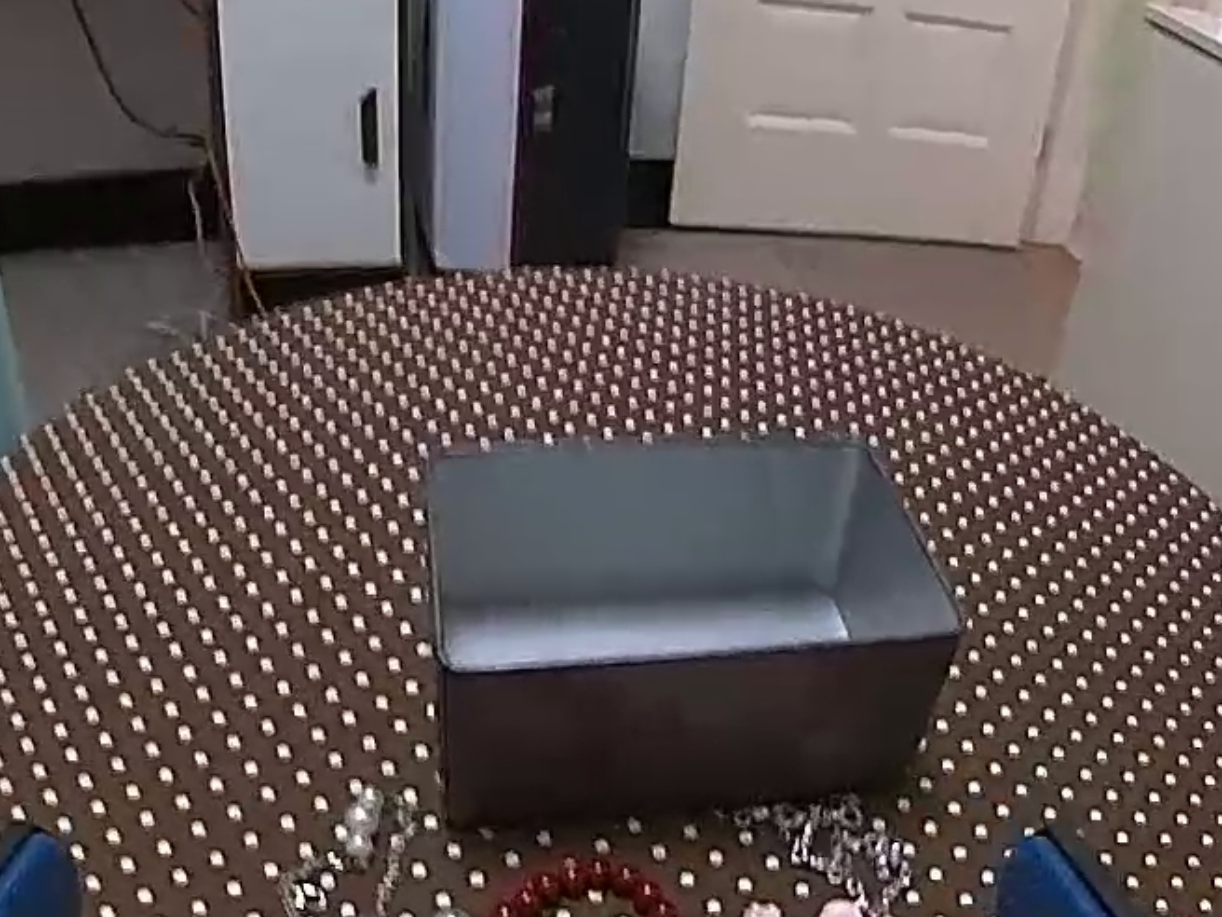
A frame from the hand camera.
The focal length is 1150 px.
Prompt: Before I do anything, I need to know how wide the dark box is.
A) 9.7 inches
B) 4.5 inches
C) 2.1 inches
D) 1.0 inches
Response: B) 4.5 inches

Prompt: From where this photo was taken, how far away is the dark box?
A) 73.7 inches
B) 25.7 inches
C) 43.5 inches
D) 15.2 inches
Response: D) 15.2 inches

